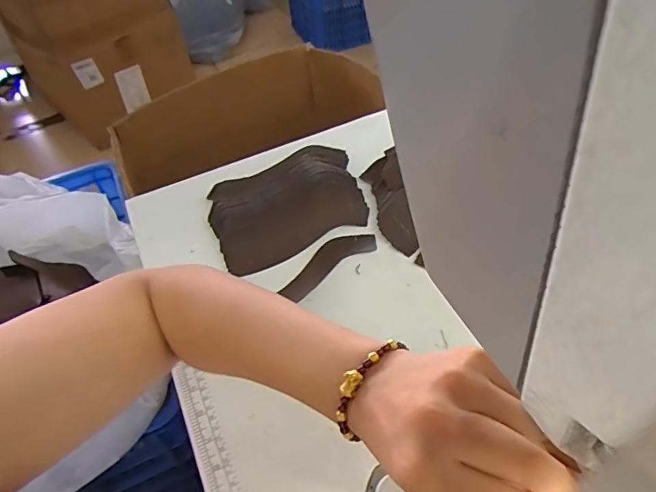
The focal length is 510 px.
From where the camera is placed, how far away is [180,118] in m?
1.041

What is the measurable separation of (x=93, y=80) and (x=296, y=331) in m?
1.775

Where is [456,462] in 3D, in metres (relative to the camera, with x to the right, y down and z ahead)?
(0.047, 0.080, 0.188)

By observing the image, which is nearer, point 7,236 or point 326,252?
point 326,252

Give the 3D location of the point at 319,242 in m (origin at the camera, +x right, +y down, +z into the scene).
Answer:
(-0.009, -0.004, 0.564)

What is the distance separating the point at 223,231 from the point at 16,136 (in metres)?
1.967

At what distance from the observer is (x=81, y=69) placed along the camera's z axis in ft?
5.511

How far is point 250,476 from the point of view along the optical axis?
409mm

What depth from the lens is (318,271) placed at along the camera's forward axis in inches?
21.19

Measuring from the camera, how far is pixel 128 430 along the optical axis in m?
0.600

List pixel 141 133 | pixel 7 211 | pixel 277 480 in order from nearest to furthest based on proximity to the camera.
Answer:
pixel 277 480
pixel 7 211
pixel 141 133

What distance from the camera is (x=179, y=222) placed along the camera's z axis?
59.5 centimetres

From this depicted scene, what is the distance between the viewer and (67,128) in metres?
2.085

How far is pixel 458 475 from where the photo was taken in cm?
18.7

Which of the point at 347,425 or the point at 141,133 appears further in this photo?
the point at 141,133

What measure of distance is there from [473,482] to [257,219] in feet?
1.380

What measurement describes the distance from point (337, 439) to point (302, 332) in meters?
0.177

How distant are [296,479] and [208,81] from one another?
2.773 ft

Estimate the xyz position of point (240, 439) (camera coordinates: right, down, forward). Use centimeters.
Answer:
(-7.2, 16.1, 42.4)

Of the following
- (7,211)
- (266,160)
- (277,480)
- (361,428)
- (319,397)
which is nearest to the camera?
(361,428)

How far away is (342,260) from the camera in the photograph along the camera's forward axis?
54.5cm

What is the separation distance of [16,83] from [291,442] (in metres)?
2.270

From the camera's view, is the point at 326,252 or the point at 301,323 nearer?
the point at 301,323
